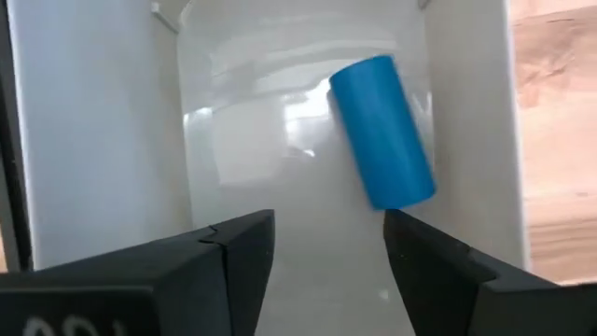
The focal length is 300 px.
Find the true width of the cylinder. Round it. 1 inch
